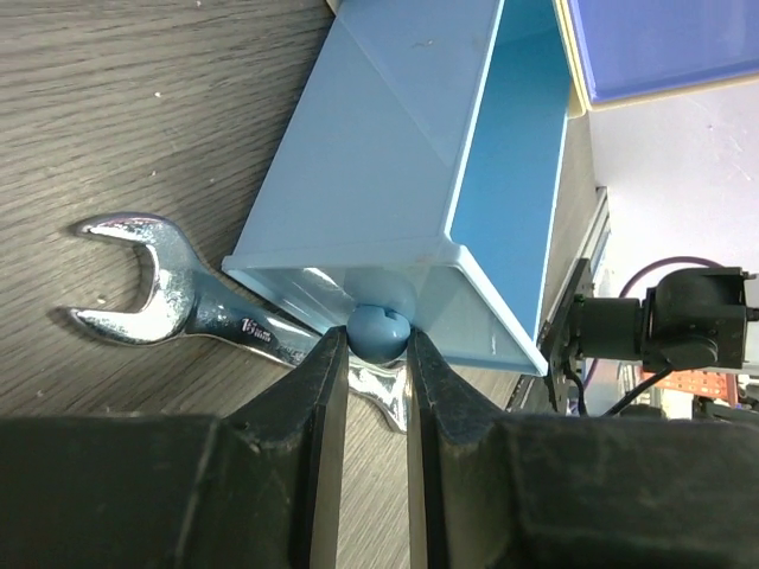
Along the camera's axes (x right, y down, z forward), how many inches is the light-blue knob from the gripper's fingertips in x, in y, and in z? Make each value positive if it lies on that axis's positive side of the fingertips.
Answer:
(0.1, -0.2, -0.9)
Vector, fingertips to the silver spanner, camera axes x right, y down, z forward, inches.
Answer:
(-2.0, -0.5, -0.9)
